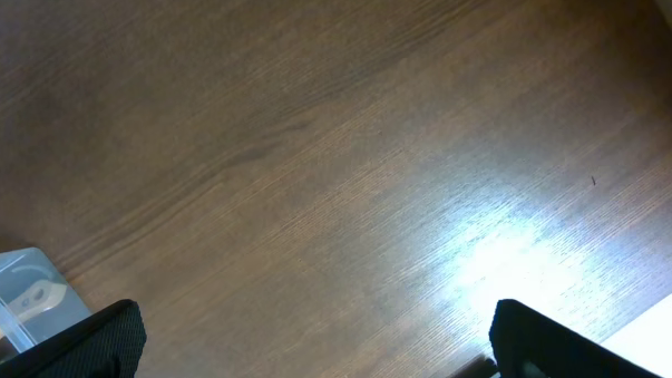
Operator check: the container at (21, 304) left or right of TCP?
Left
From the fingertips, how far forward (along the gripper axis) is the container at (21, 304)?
About 0.146 m
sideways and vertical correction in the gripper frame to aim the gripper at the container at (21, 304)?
Left: 0.231 m and down: 0.132 m
